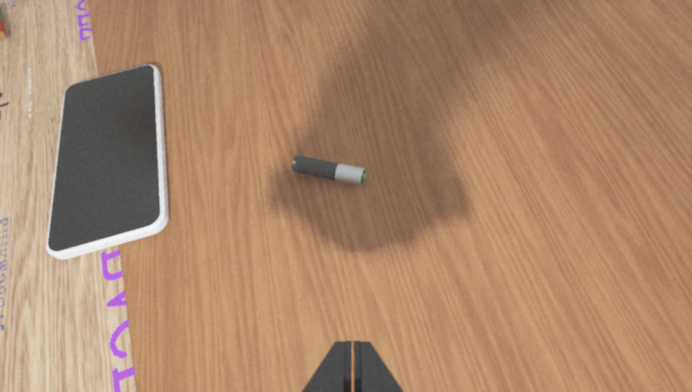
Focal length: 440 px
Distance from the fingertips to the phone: 21 cm.
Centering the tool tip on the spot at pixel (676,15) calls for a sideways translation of 23 cm to the right.
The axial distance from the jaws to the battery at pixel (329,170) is 11 cm.
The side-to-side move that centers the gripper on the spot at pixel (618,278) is 13 cm to the right.
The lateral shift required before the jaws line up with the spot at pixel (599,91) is 16 cm to the right.
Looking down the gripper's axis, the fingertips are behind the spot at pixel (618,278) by 7 cm.
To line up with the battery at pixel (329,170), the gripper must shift left.
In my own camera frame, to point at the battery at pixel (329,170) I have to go up.
